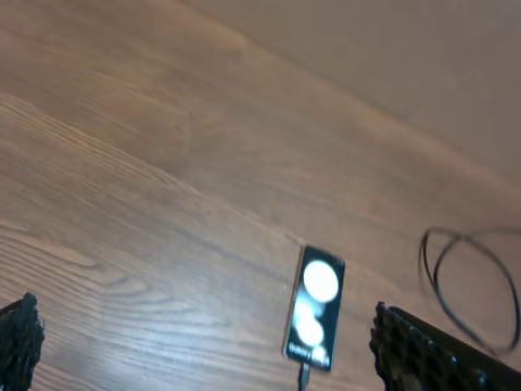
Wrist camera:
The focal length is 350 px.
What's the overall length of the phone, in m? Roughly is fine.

0.16 m

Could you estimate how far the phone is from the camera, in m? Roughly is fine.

0.50 m

